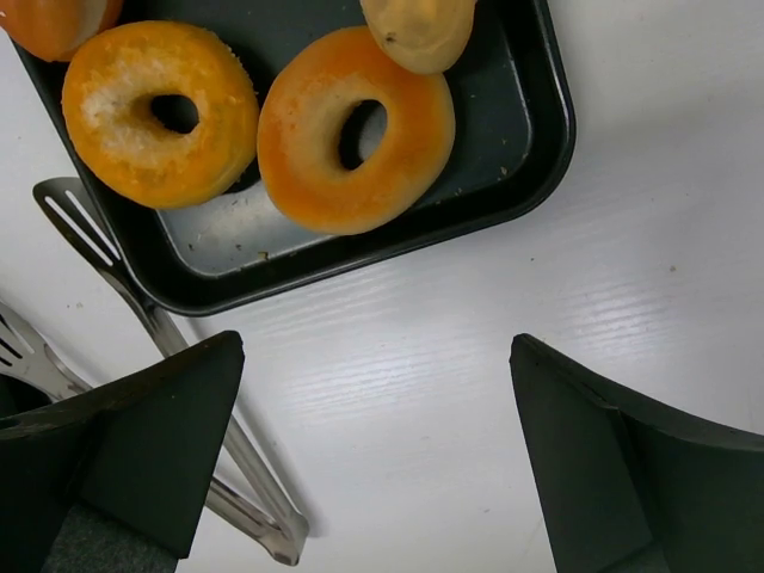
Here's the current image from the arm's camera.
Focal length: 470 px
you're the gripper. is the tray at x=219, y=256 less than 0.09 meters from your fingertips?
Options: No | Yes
No
